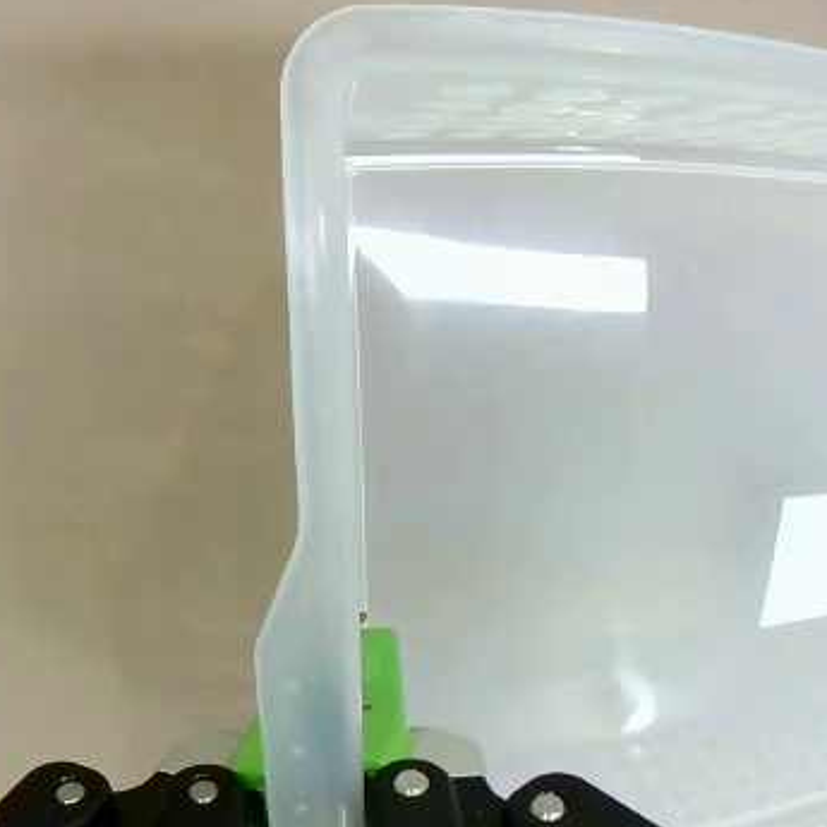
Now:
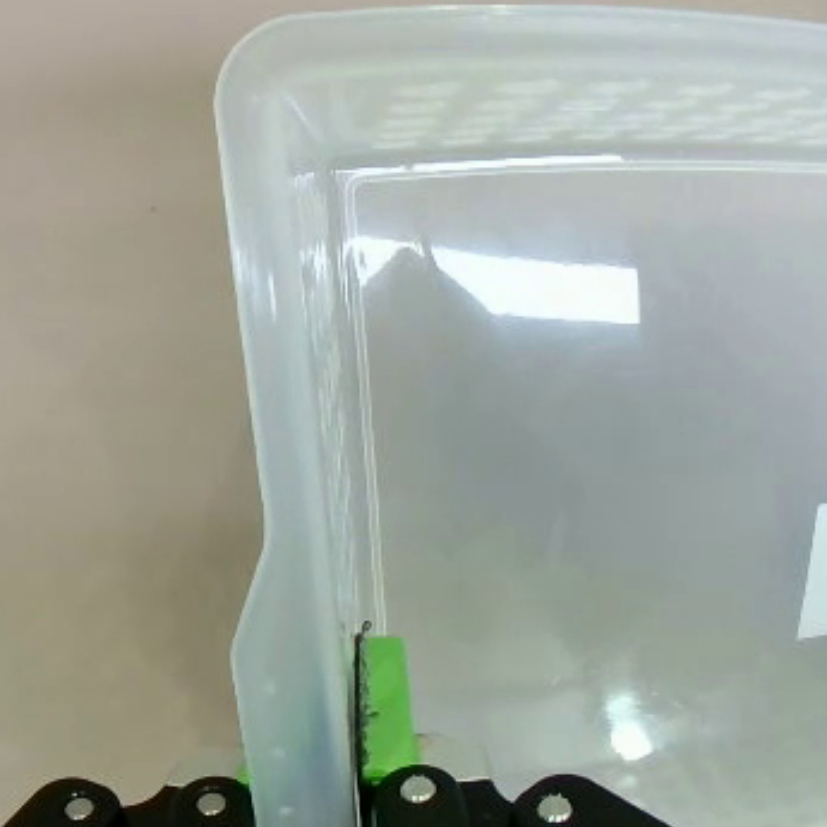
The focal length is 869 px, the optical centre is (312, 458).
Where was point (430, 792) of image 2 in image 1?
on the gripper
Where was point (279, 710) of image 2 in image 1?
moved
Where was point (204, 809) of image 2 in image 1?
on the gripper
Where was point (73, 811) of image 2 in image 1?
on the gripper
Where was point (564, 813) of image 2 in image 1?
on the gripper
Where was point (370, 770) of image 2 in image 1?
on the gripper
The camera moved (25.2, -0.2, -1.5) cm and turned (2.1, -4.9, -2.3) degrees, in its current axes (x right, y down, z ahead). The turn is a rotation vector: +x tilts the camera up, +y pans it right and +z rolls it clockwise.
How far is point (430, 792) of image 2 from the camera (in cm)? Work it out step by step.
Same point in image 1: it moves with the camera, so can't triangulate
Depth ~ 10.5 cm
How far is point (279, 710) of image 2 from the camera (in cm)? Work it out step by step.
Same point in image 1: it moved, so can't triangulate
Depth ~ 10.9 cm
